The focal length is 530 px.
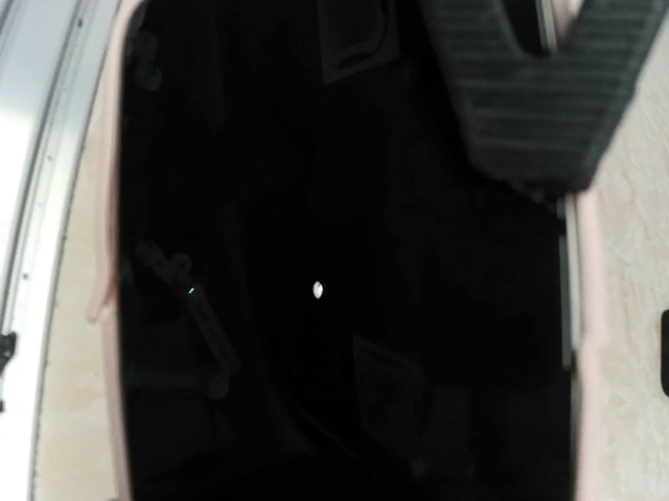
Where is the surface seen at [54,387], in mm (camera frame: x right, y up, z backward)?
(-98, -49, -175)

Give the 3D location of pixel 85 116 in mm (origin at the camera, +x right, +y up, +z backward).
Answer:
(-101, 56, -205)

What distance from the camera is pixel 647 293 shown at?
0.395 meters

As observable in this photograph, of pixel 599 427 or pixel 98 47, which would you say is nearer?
pixel 98 47

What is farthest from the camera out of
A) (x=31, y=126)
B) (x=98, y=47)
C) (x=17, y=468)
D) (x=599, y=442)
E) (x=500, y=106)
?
(x=599, y=442)

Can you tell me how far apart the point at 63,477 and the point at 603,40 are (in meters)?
0.199

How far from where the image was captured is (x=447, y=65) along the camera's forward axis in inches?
2.76

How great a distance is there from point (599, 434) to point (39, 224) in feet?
1.129

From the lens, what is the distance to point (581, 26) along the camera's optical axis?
0.201 ft

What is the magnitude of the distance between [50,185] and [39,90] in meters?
0.042

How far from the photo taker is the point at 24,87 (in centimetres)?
19.3

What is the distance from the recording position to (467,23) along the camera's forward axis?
6.7 centimetres

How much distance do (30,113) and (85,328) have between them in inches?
3.49

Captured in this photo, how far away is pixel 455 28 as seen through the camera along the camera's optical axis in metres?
0.068

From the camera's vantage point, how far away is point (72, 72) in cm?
20.6

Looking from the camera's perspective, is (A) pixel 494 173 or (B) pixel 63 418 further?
(B) pixel 63 418

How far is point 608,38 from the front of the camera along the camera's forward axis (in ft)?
0.197

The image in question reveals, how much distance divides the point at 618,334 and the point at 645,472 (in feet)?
0.344

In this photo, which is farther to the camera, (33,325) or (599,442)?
(599,442)

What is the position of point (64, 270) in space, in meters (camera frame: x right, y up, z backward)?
(-0.099, -0.007, -0.187)

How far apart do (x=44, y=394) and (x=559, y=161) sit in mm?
180

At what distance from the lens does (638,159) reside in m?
0.446

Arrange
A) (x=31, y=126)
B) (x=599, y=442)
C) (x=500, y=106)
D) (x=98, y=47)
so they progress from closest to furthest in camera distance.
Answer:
(x=500, y=106)
(x=31, y=126)
(x=98, y=47)
(x=599, y=442)
